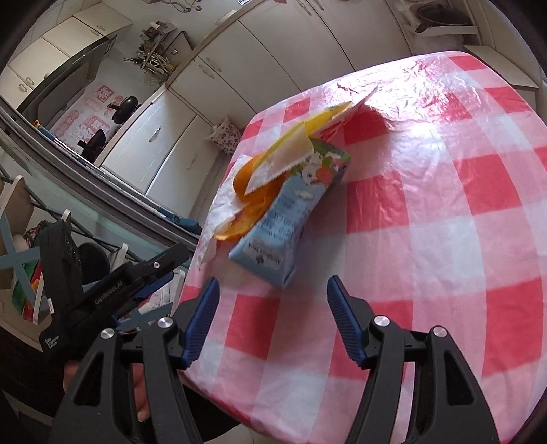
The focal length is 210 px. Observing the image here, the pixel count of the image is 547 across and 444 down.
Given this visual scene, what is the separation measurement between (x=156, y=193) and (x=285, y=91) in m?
0.991

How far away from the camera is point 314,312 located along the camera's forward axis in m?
0.155

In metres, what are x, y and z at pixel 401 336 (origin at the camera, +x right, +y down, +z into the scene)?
(0.049, 0.042, 0.063)

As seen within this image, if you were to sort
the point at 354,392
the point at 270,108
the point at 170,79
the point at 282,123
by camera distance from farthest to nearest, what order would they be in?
the point at 170,79 → the point at 270,108 → the point at 282,123 → the point at 354,392

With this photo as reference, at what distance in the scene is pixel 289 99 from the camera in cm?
37.0

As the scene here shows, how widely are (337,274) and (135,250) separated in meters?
0.542

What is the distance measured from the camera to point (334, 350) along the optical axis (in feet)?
0.425

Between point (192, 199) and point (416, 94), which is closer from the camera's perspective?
point (416, 94)

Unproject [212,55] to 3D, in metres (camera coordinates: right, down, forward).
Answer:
(-0.373, -1.040, 0.893)

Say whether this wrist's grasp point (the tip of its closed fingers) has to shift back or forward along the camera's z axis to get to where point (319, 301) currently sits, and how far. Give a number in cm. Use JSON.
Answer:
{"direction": "forward", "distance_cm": 2.9}

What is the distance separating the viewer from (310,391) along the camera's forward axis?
0.395 feet

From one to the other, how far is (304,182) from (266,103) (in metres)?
1.307

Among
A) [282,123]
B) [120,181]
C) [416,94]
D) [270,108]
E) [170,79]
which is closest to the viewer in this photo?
[416,94]

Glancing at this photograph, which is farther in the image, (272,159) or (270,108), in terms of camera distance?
(270,108)

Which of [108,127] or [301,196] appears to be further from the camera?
[108,127]

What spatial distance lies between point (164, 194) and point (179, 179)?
147mm

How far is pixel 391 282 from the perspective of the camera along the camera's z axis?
0.425ft

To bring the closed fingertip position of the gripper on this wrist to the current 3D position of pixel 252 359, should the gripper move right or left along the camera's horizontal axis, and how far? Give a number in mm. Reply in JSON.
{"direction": "left", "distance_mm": 21}

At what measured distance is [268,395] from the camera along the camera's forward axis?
134mm

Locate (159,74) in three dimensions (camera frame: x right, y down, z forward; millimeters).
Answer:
(-1027, -1378, 1273)

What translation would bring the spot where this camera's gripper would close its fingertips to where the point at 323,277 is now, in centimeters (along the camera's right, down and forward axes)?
(3.9, 0.4, 3.7)

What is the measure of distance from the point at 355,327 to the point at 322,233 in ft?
0.386

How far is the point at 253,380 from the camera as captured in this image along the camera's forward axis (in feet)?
0.490

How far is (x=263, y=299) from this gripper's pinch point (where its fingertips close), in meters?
0.069

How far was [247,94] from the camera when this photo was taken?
3.783 feet

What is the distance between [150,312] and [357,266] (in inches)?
17.78

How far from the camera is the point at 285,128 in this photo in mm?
318
